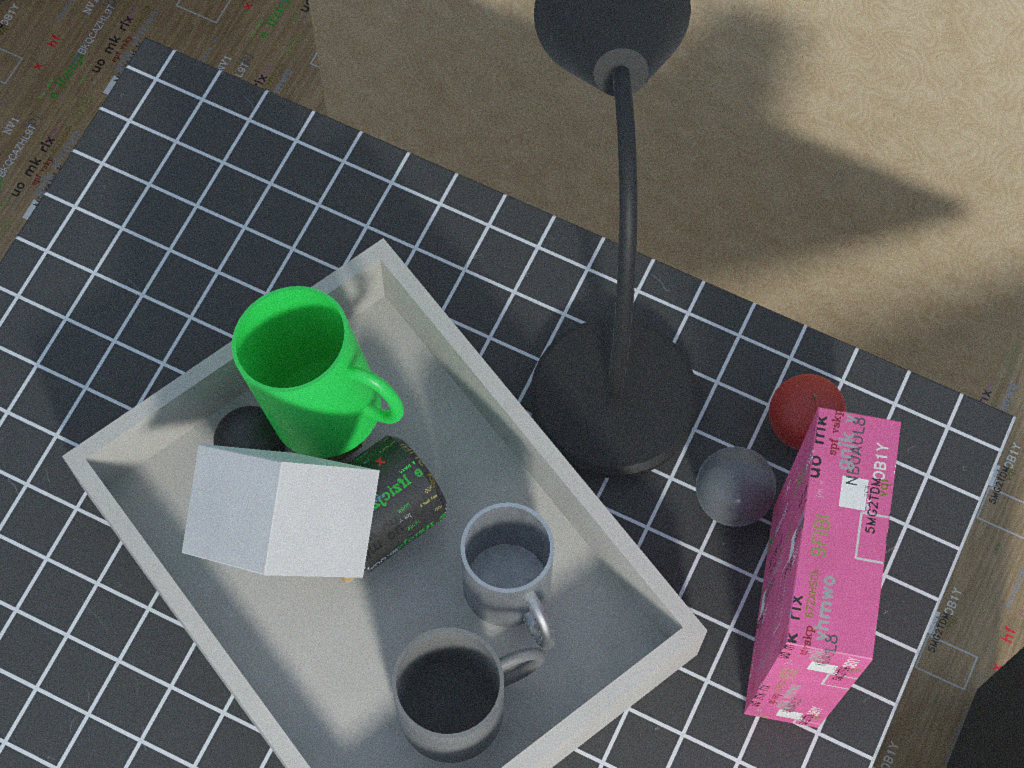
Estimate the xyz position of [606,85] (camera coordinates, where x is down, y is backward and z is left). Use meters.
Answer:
(-0.217, -1.376, -0.069)

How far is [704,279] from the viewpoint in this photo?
218.1 cm

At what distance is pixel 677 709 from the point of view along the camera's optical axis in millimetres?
1437

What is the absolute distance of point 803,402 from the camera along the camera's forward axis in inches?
57.86

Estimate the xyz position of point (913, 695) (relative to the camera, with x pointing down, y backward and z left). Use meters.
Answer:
(0.362, -2.203, -0.467)

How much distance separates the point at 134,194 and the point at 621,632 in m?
0.551

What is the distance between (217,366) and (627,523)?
34.2cm

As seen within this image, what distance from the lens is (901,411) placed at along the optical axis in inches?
60.12

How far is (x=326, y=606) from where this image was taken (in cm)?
146.1

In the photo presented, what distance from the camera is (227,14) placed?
253.4cm

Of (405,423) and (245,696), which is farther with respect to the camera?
(405,423)

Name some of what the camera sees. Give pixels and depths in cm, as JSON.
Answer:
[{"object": "mug", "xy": [297, 355], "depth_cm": 146.4}]

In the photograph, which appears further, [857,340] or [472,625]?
[857,340]

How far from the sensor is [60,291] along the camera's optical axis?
1.560m

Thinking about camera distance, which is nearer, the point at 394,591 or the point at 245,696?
the point at 245,696

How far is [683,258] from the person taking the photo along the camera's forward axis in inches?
84.99

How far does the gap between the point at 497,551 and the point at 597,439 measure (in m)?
0.119

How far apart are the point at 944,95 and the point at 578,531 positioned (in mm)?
519
